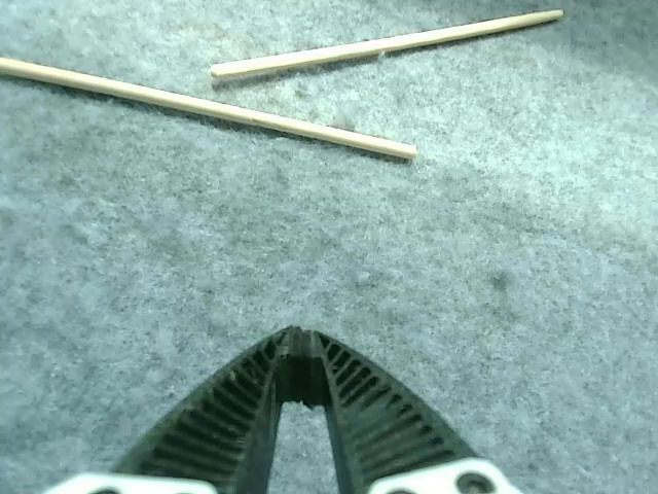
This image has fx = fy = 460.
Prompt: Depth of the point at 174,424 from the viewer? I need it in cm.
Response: 8.9

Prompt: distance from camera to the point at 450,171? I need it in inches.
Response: 7.8

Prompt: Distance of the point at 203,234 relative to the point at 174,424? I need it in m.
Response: 0.089

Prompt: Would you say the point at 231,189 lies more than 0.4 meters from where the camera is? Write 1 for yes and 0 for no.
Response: 0

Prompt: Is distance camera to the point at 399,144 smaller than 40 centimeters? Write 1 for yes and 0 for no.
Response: 1

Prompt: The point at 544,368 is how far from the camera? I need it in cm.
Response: 17.5

